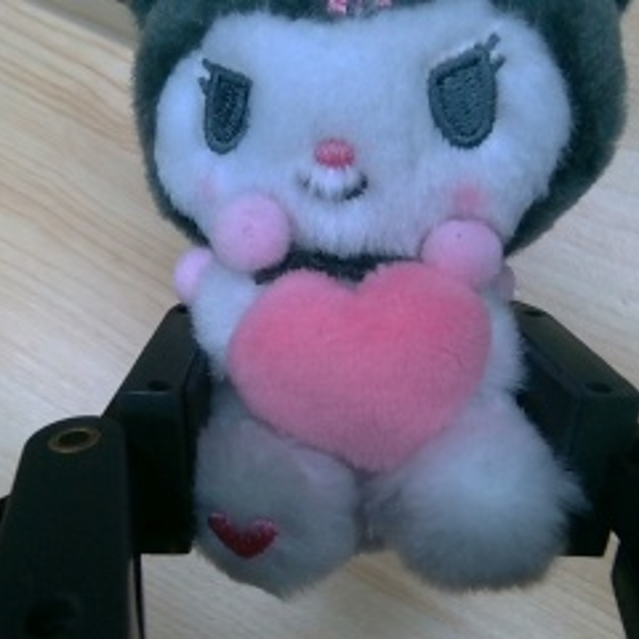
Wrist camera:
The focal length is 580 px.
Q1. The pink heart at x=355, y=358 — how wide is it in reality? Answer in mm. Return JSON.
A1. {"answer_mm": 29}

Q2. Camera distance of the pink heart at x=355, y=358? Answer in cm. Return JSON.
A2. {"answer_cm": 7.2}

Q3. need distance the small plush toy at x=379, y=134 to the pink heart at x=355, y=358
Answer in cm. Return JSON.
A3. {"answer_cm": 2.8}

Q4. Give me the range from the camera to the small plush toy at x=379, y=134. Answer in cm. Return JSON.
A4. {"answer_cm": 7.2}

